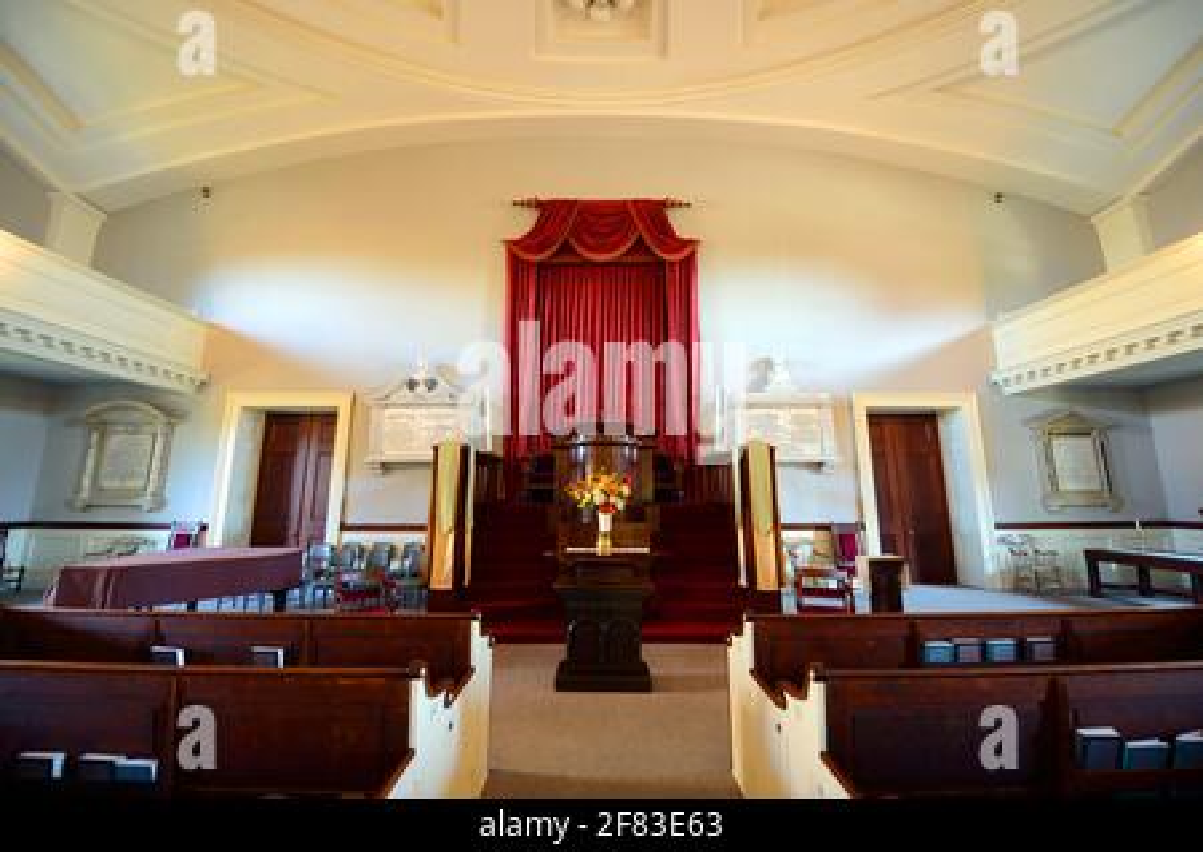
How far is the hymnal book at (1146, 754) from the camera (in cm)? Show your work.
Edges: (1122, 754), (1169, 754)
True size ≈ 13.4 cm
Size in pixels = 1169 − 1122 = 47 px
Focal length ≈ 500 px
Depth = focal length × true size ÷ size in pixels = 500 × 13.4 ÷ 47 = 142.6 cm
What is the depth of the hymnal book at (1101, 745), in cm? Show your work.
Edges: (1075, 748), (1122, 748)
True size ≈ 13.4 cm
Size in pixels = 1122 − 1075 = 47 px
Depth = focal length × true size ÷ size in pixels = 500 × 13.4 ÷ 47 = 142.6 cm
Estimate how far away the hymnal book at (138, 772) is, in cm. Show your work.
Edges: (113, 769), (158, 771)
True size ≈ 12.3 cm
Size in pixels = √((158 − 113)² + (771 − 769)²) = 45 px
Depth = focal length × true size ÷ size in pixels = 500 × 12.3 ÷ 45 = 136.7 cm
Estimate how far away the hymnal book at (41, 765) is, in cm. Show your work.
Edges: (15, 763), (66, 765)
True size ≈ 13.9 cm
Size in pixels = √((66 − 15)² + (765 − 763)²) = 51 px
Depth = focal length × true size ÷ size in pixels = 500 × 13.9 ÷ 51 = 136.3 cm
